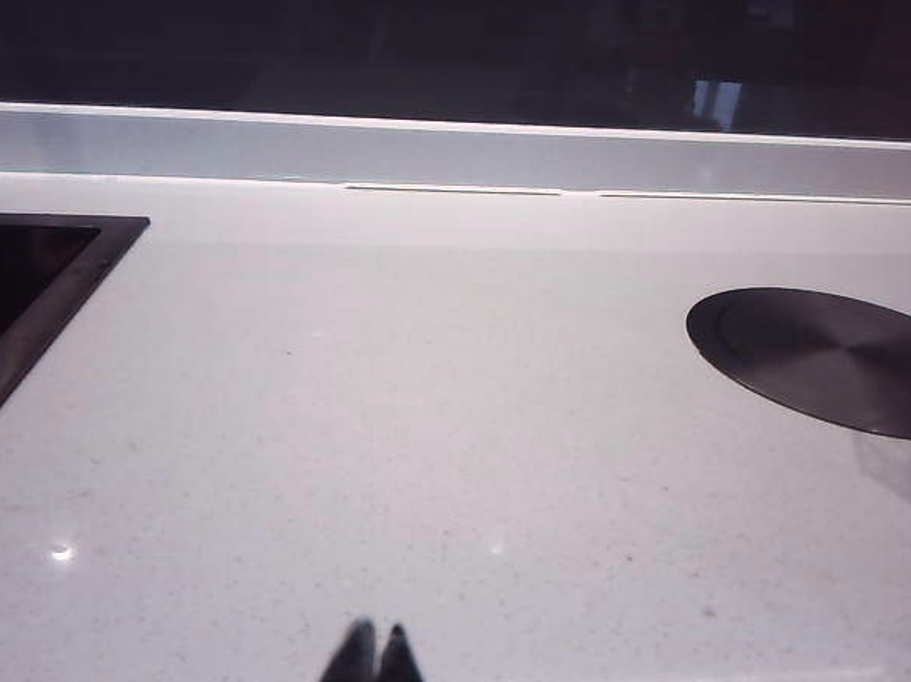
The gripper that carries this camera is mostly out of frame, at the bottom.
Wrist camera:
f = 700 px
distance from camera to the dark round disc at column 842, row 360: 0.378 metres.
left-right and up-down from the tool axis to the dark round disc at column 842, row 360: Right: 0.219 metres, then down: 0.099 metres.
